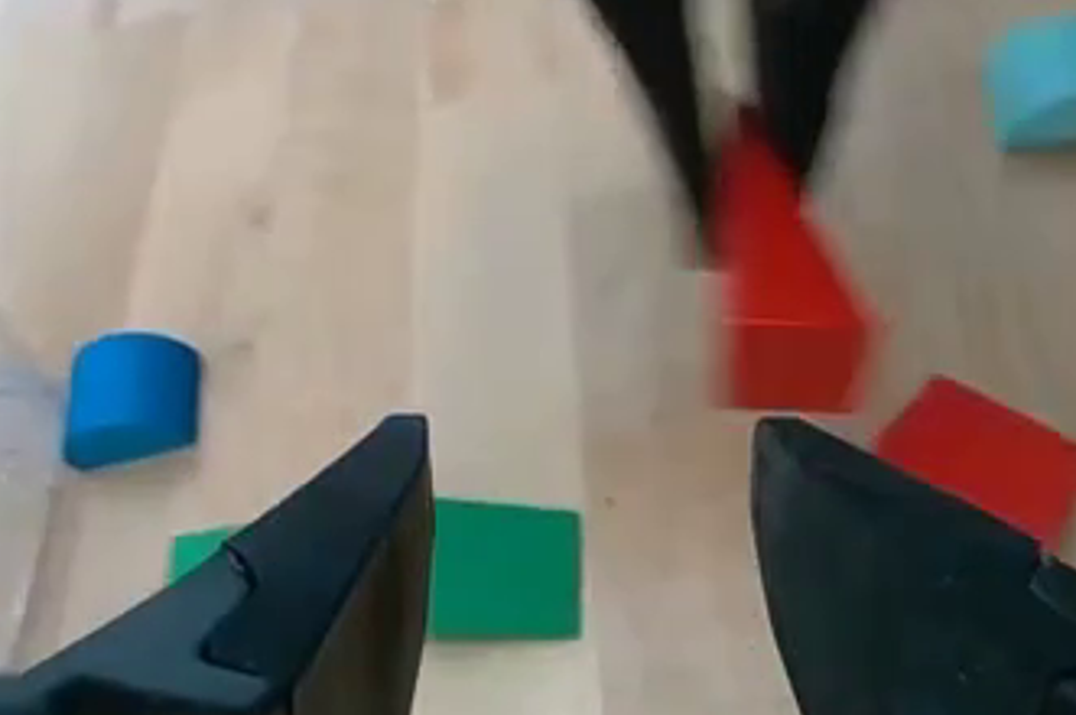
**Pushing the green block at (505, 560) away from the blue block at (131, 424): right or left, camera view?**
Right

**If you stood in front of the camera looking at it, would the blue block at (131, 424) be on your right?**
Yes

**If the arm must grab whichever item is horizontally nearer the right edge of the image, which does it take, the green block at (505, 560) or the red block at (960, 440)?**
The red block

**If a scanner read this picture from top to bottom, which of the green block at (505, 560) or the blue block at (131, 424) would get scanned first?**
The blue block

